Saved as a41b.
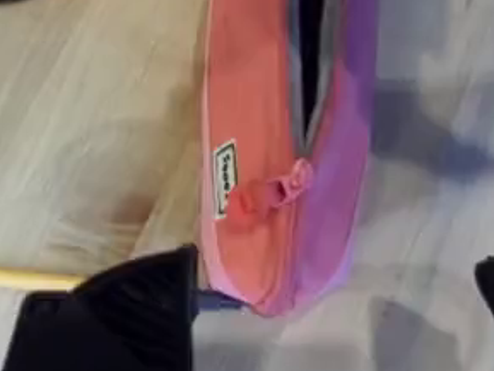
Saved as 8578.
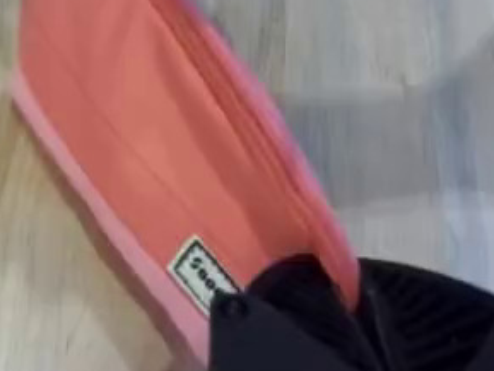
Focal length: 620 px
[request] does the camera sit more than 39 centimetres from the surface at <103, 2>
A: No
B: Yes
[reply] A
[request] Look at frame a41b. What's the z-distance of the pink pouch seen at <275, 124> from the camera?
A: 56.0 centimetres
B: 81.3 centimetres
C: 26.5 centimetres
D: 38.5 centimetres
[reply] C
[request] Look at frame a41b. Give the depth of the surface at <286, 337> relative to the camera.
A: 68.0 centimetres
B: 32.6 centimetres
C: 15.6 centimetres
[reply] B
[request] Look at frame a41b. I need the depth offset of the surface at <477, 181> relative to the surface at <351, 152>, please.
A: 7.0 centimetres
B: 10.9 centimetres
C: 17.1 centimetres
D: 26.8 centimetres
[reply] A
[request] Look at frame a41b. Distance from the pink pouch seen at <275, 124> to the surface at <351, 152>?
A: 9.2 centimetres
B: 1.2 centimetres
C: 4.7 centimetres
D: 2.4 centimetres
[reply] C
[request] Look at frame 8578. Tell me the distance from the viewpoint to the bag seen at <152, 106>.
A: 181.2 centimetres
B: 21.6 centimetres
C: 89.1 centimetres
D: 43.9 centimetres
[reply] B
